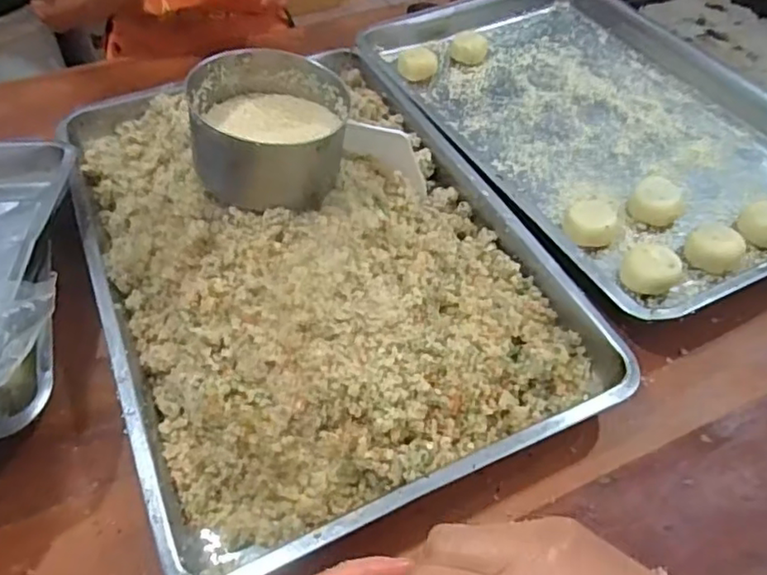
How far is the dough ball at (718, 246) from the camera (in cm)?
62.7
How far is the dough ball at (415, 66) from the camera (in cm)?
85.6
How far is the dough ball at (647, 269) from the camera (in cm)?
60.4
